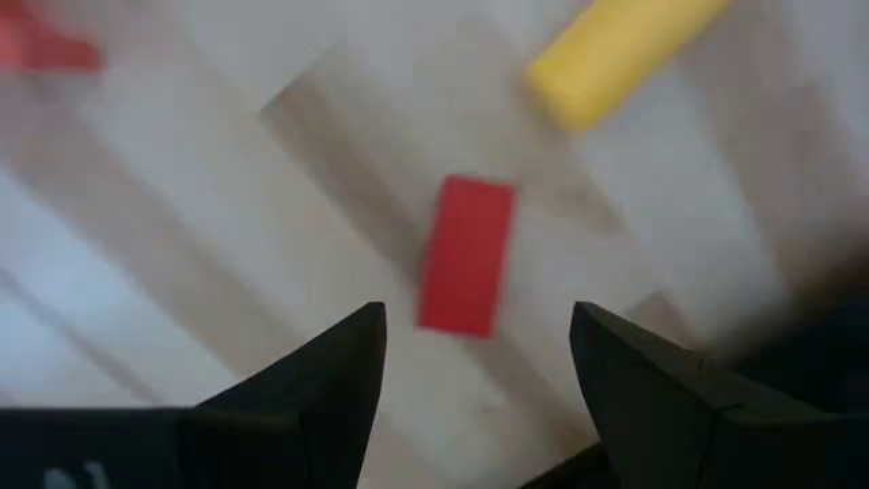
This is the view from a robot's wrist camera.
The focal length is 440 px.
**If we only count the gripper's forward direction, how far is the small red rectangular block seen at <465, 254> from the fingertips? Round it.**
Around 7 centimetres to go.

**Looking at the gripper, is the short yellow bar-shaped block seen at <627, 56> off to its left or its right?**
I'm going with right.

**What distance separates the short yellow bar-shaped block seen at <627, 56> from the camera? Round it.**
Close to 14 centimetres.

